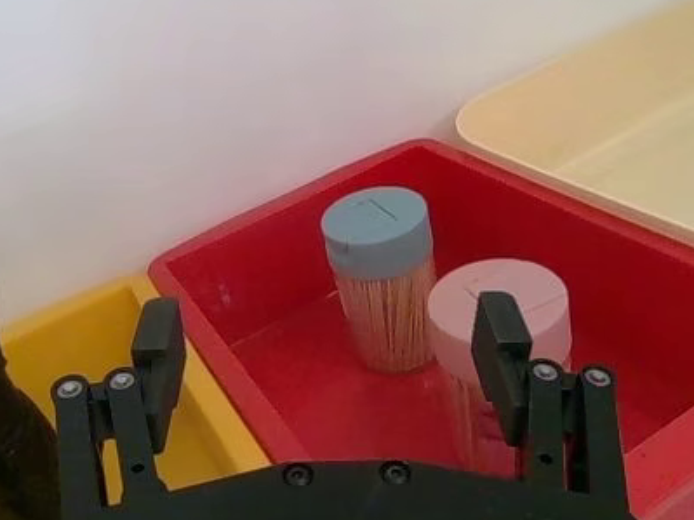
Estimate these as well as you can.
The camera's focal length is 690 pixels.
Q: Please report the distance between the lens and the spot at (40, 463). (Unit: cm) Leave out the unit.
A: 27.6
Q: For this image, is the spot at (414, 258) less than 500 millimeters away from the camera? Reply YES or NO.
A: YES.
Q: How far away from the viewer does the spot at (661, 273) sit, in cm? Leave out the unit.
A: 28.0
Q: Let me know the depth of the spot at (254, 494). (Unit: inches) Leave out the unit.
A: 4.2
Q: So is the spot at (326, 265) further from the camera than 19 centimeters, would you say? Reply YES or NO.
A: YES.
